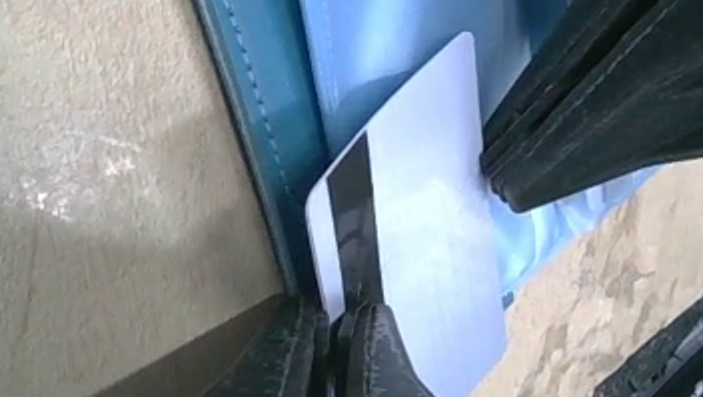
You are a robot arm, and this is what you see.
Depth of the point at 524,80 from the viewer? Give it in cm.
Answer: 16.2 centimetres
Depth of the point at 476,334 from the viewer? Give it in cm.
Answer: 18.6 centimetres
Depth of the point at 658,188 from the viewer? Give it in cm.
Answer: 25.7 centimetres
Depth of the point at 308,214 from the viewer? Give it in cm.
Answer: 13.6 centimetres
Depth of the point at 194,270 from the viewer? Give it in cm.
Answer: 13.8 centimetres
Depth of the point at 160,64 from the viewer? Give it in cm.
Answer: 12.6 centimetres
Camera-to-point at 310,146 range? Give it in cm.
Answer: 14.5 centimetres
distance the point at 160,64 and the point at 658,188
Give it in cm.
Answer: 17.9 centimetres
